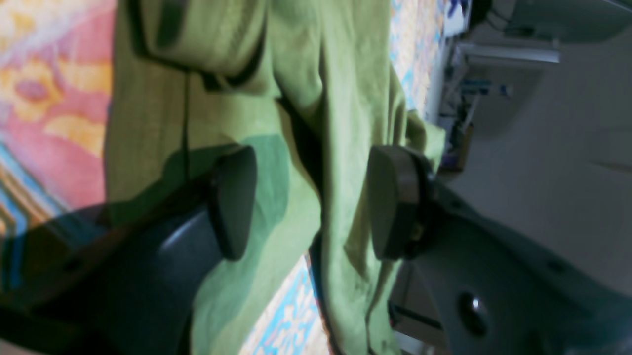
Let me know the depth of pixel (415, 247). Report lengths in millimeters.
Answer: 88 millimeters
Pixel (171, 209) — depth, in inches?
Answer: 3.0 inches
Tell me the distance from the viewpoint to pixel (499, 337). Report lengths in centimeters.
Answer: 6.1 centimeters
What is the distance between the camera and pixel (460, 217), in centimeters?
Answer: 7.1 centimeters
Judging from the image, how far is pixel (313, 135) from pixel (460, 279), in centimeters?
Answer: 11.0 centimeters
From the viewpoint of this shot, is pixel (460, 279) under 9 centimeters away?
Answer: yes
